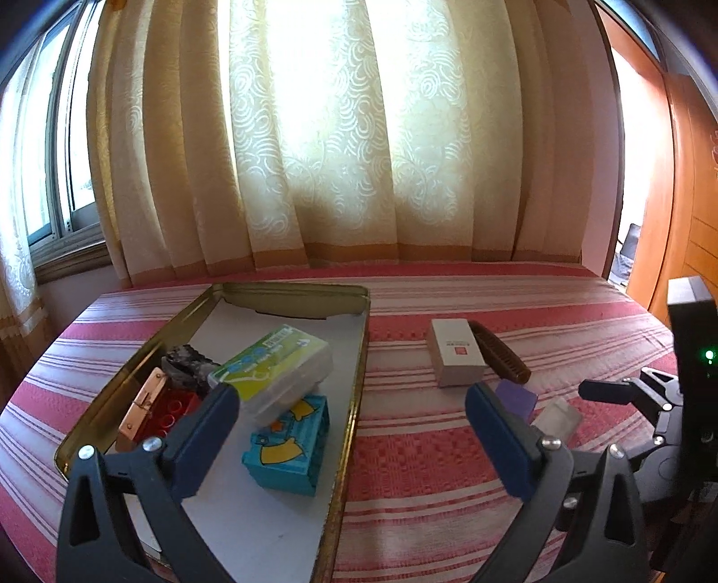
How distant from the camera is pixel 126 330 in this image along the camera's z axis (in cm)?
30.6

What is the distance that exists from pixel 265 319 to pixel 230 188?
232 mm

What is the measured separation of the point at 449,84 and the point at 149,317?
0.597 meters

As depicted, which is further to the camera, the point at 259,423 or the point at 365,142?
the point at 365,142

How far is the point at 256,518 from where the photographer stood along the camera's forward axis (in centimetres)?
12.2

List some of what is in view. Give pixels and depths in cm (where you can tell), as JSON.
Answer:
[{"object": "window", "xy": [54, 157]}, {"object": "gold tin tray", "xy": [359, 341]}, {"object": "wooden wardrobe", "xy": [687, 202]}, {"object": "teal block", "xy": [292, 444], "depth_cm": 14.2}, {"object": "copper clip", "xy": [144, 404], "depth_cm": 15.0}, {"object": "red brick", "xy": [173, 415]}]

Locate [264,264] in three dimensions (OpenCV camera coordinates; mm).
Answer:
(-152, -73, 459)

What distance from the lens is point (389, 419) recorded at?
20.2 cm

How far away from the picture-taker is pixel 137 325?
0.318m

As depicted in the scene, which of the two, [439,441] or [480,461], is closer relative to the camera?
[480,461]

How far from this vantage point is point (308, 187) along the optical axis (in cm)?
43.4

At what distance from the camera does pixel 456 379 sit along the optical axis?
0.733ft

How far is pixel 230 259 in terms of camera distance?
446 mm

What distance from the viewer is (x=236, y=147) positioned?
0.336m

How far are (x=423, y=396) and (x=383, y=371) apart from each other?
0.048 meters

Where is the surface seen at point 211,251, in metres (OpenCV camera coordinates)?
(-0.244, -0.097, 0.429)

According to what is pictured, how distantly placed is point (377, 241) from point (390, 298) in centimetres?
13.0

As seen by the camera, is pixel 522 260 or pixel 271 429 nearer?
pixel 271 429
